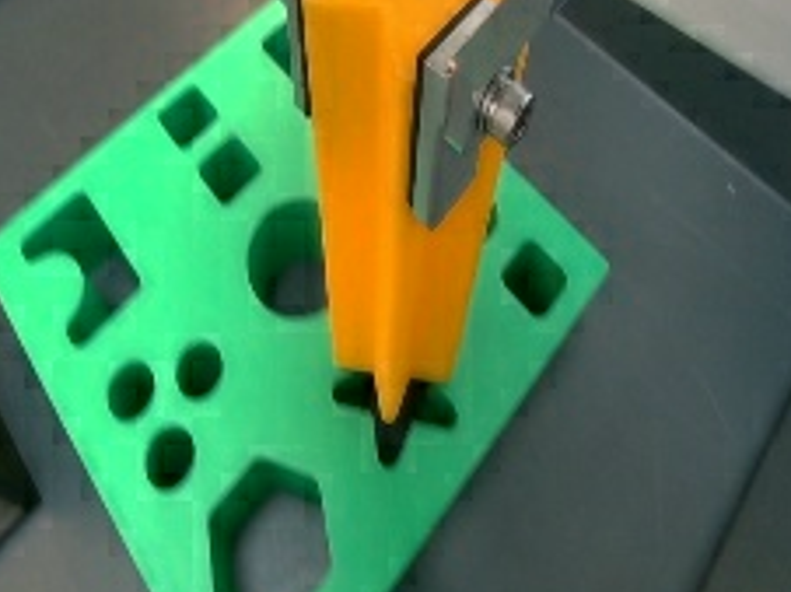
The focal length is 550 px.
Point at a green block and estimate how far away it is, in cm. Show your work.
Pixel: (208, 376)
Edges: (33, 200), (453, 497)
Apparent span = sqrt((453 - 33)^2 + (497 - 200)^2) = 514 px
True span: about 24.4 cm
Distance = focal length * true span / apparent span = 550 * 24.4 / 514 = 26.1 cm
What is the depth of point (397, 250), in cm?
15.7
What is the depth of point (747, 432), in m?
0.293
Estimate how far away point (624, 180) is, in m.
0.357
